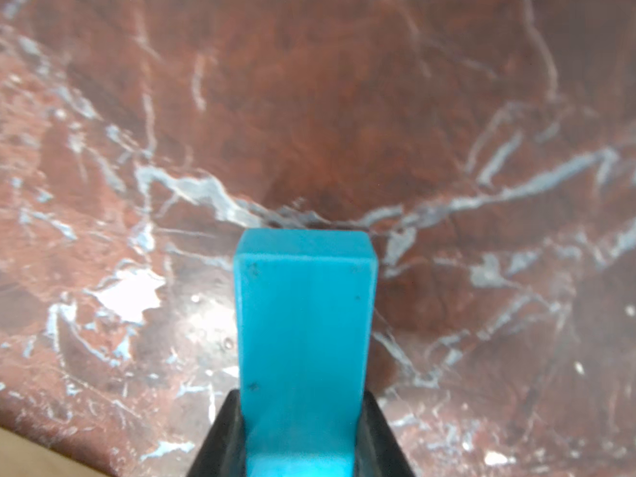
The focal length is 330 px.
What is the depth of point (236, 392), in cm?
8.9
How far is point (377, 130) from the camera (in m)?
0.07
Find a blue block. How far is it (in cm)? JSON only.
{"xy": [305, 274], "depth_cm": 6.8}
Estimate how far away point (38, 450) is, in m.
0.12
